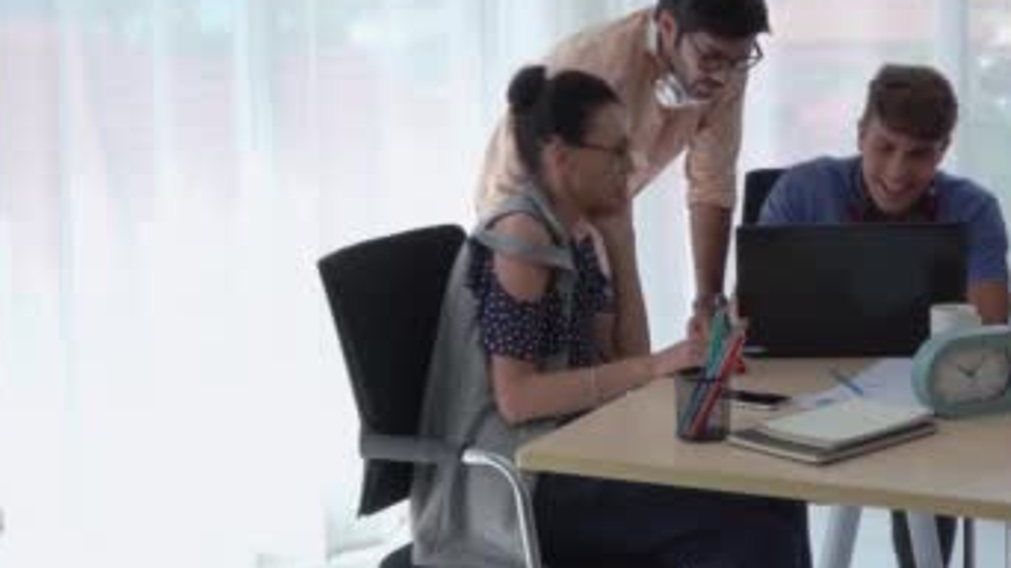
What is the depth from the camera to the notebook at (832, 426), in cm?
221.1
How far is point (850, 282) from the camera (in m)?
2.668
